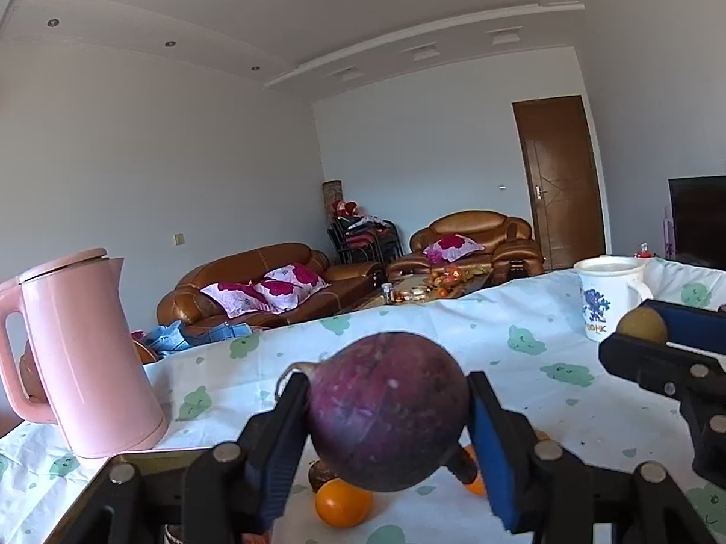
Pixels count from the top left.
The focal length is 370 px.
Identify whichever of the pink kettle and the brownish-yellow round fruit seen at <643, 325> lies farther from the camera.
Comparing how far the pink kettle and the brownish-yellow round fruit seen at <643, 325> are from the camera, the farther is the pink kettle.
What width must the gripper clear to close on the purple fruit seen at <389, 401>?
To grasp the purple fruit seen at <389, 401>, the gripper must open about 4.5 centimeters.
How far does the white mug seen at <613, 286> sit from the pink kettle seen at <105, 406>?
The white mug seen at <613, 286> lies at a distance from the pink kettle seen at <105, 406> of about 59.0 centimeters.
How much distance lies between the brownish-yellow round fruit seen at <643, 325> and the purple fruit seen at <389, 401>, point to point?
The distance separating the brownish-yellow round fruit seen at <643, 325> and the purple fruit seen at <389, 401> is roughly 11.4 centimeters.
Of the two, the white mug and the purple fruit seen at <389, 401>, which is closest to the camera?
In the depth comparison of the white mug and the purple fruit seen at <389, 401>, the closer one is the purple fruit.
